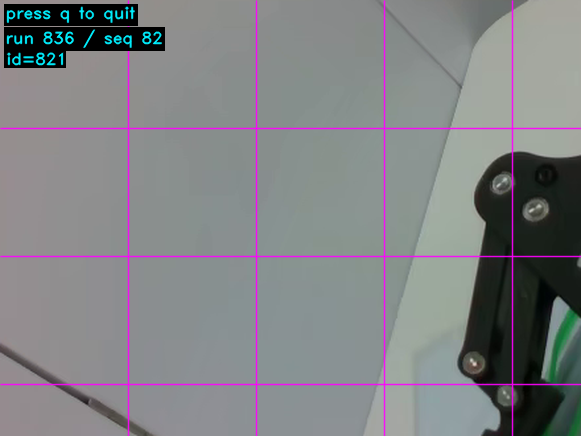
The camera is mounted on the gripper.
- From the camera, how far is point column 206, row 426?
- around 17.1 in
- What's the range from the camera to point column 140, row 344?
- around 16.7 in
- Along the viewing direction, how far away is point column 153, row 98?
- around 19.1 in
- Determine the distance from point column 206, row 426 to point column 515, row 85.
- around 14.8 in
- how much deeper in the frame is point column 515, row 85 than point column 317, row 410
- around 6.2 in
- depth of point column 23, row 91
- around 16.9 in
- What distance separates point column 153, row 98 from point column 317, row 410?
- around 8.4 in
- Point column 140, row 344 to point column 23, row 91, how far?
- around 5.7 in
